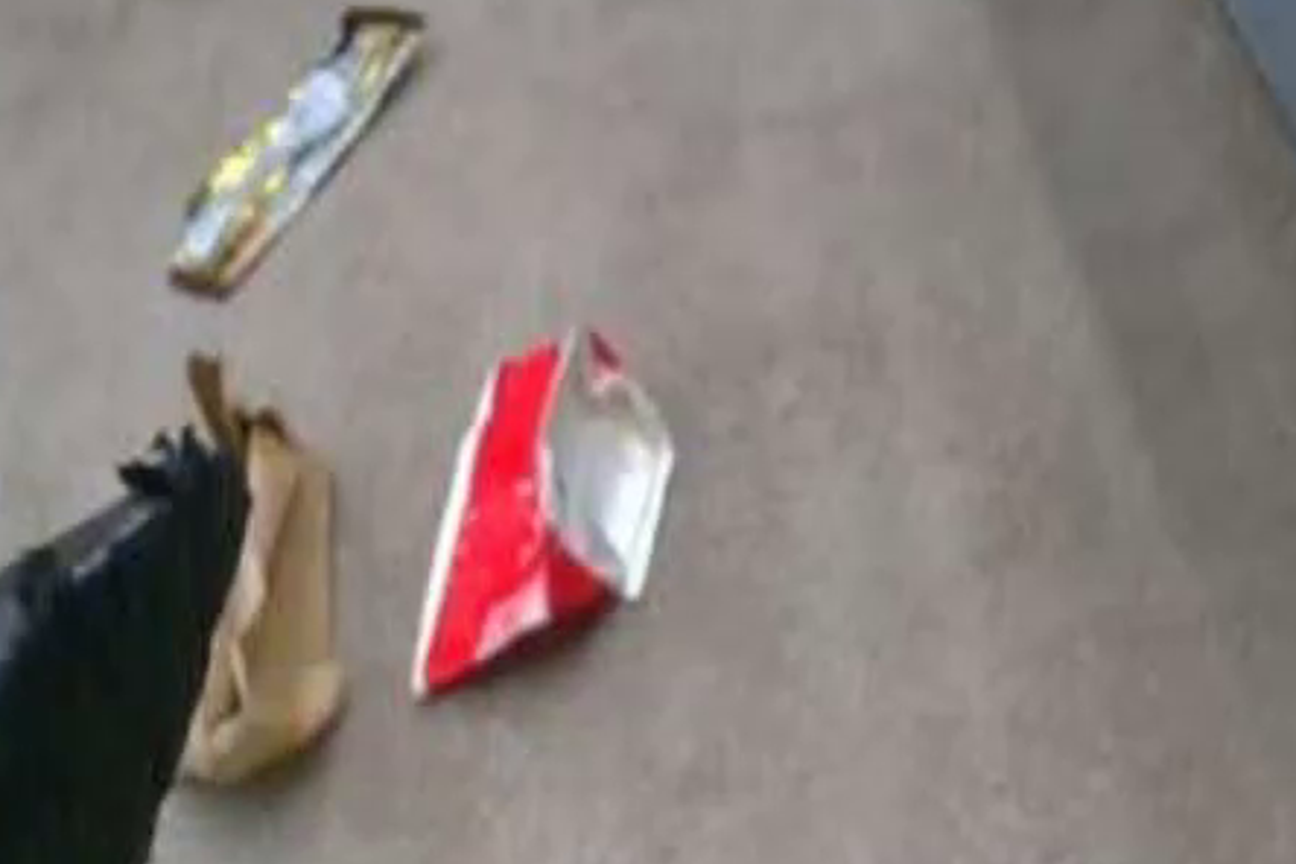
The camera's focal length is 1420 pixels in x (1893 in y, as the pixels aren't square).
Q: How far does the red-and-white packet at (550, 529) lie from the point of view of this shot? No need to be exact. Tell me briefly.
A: The red-and-white packet at (550, 529) sits about 596 millimeters away.
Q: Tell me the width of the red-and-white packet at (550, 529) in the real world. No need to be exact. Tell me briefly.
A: 97 millimeters or so.
